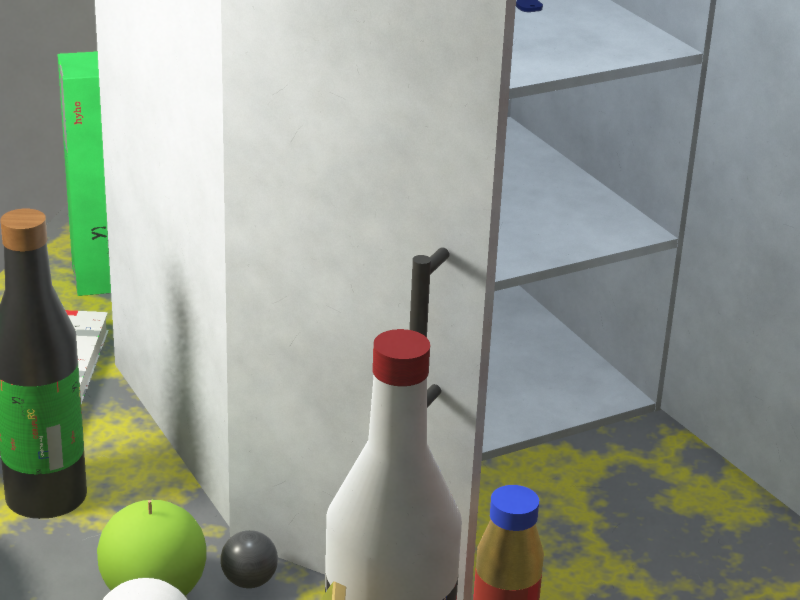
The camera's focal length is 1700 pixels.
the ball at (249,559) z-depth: 116 centimeters
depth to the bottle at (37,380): 118 centimeters
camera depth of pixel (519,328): 148 centimeters
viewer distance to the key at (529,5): 130 centimeters
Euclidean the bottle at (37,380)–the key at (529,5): 46 centimeters
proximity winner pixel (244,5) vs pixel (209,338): Pixel (244,5)
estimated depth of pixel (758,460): 130 centimeters
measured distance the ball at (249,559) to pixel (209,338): 16 centimeters
